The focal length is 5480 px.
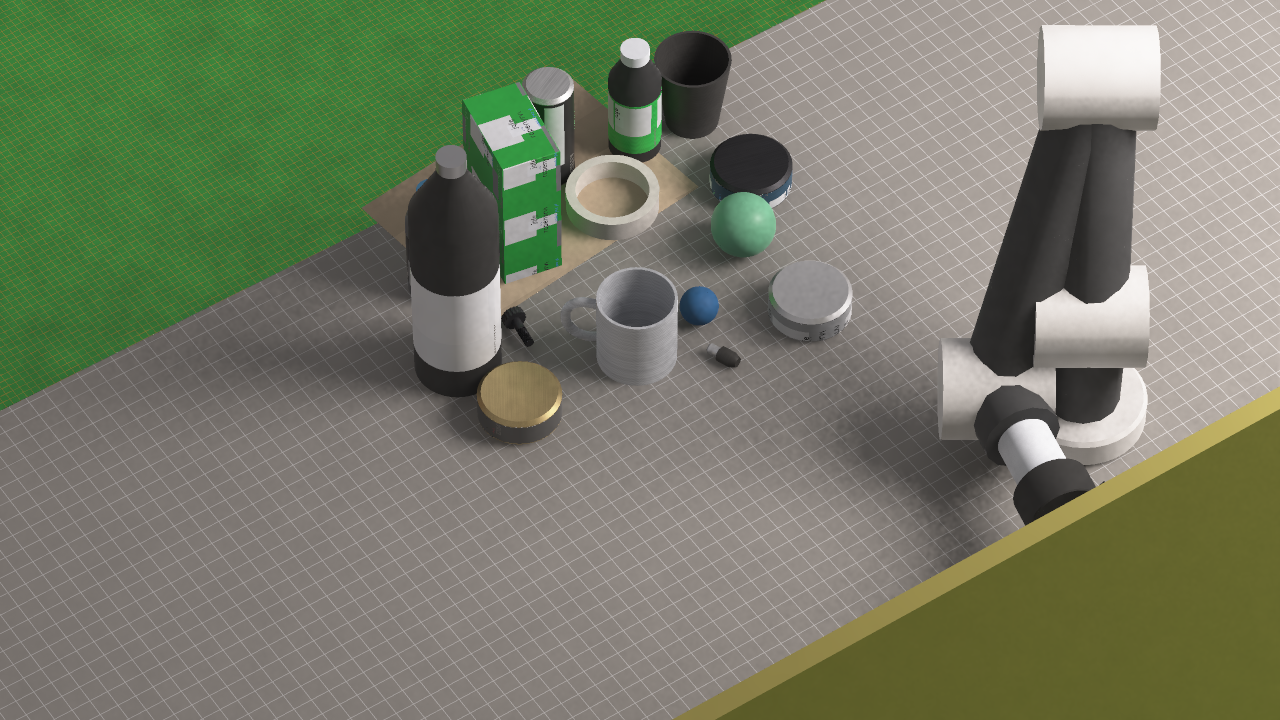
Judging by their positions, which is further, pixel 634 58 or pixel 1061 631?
pixel 634 58

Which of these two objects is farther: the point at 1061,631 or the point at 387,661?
the point at 387,661

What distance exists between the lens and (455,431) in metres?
5.450

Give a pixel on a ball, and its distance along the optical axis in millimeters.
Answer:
[743,224], 5548 millimeters

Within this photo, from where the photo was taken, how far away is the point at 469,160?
18.200 feet

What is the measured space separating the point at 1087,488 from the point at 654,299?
0.522 meters

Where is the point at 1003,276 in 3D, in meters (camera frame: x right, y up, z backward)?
(0.352, 0.081, -5.308)

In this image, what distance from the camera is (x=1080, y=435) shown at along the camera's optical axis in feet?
17.730

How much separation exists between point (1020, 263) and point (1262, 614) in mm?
481

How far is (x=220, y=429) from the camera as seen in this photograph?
17.882ft

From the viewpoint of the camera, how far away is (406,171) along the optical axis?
6676 mm

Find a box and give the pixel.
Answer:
[517, 177]

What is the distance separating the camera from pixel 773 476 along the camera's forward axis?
17.764 ft

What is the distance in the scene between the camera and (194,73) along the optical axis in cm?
677.8

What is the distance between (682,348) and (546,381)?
0.158 meters

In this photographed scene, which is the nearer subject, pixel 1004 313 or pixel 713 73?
pixel 1004 313

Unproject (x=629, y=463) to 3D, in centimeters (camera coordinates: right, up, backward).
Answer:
(-1.0, -10.2, -542.4)

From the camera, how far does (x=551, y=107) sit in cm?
555.8

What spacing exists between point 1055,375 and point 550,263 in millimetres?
564
